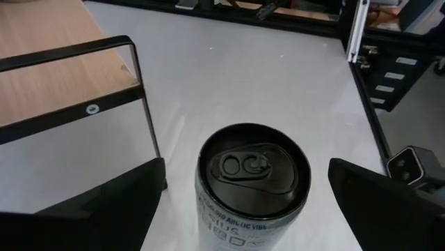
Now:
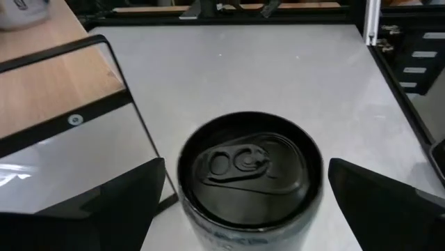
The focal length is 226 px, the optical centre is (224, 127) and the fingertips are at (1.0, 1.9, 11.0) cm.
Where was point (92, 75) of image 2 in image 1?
[105, 66]
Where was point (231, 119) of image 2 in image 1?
[239, 128]
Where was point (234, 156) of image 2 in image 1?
[243, 160]
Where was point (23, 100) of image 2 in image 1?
[41, 84]
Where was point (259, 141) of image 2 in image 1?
[263, 150]
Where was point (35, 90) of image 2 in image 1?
[51, 76]
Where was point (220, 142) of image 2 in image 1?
[230, 147]
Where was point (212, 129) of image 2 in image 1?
[223, 135]
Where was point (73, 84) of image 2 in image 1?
[88, 73]
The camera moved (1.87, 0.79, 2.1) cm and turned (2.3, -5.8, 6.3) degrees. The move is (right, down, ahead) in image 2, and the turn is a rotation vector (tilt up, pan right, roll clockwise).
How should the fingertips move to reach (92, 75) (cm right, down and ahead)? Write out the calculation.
In image 1: (105, 66)
Lens distortion: small
Corrected for the turn = (105, 66) rotated by (-2.3, 5.8, -6.3) degrees = (129, 90)
Disparity in x = 129 − 92 = 37 px
Pixels from centre = 129 − 224 = -95 px
Depth = (focal length × move right − pixels from centre × move ahead) / disparity = (226 × 1.87 − (-95) × 2.1) / 37 = (422.62 − (-199.5)) / 37 = 622.12 / 37 = 16.8 cm
Right of the camera ≈ -10.0 cm
Down from the camera ≈ -3.9 cm
From the fingertips = (right, down, depth) − fingertips = (-10.0, -3.9, 16.8) − (1.0, 1.9, 11.0) = (-11.0, -5.8, 5.8) cm
Would the fingertips close on that exact spot? no
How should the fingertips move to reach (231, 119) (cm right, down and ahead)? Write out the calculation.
In image 1: (239, 128)
Lens distortion: small
Corrected for the turn = (239, 128) rotated by (-2.3, 5.8, -6.3) degrees = (263, 134)
Disparity in x = 263 − 231 = 32 px
Pixels from centre = 263 − 224 = 39 px
Depth = (focal length × move right − pixels from centre × move ahead) / disparity = (226 × 1.87 − 39 × 2.1) / 32 = (422.62 − 81.9) / 32 = 340.72 / 32 = 10.6 cm
Right of the camera = (x − centre x) × depth / focal length = (231 − 224) × 10.6 / 226 = 0.3 cm
Down from the camera = (y − centre y) × depth / focal length = (119 − 127) × 10.6 / 226 = -0.4 cm
From the fingertips = (right, down, depth) − fingertips = (0.3, -0.4, 10.6) − (1.0, 1.9, 11.0) = (-0.7, -2.3, -0.4) cm
Would the fingertips close on that exact spot? no
